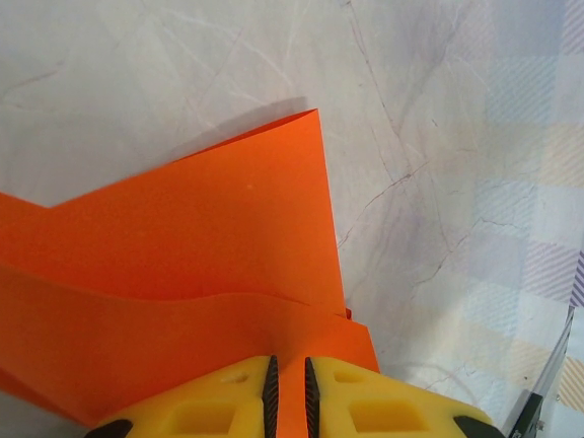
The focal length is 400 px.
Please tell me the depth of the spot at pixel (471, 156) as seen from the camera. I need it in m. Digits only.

0.17

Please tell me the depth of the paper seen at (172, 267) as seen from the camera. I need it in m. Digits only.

0.07

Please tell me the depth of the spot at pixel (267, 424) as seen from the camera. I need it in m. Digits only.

0.07

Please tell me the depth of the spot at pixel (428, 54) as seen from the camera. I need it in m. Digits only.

0.13

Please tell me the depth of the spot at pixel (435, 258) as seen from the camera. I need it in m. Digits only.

0.16

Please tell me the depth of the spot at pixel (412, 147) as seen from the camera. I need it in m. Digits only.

0.13

